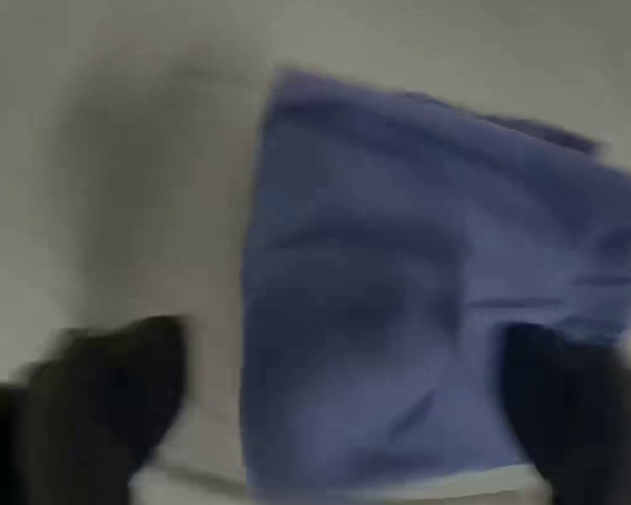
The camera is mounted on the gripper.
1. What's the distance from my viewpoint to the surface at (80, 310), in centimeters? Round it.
14 cm
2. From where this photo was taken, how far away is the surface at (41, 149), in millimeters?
141 mm
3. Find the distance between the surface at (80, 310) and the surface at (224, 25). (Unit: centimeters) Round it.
16 cm
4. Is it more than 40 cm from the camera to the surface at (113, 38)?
No
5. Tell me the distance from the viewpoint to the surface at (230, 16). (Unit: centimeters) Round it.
16 cm
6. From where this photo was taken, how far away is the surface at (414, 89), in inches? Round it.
7 in
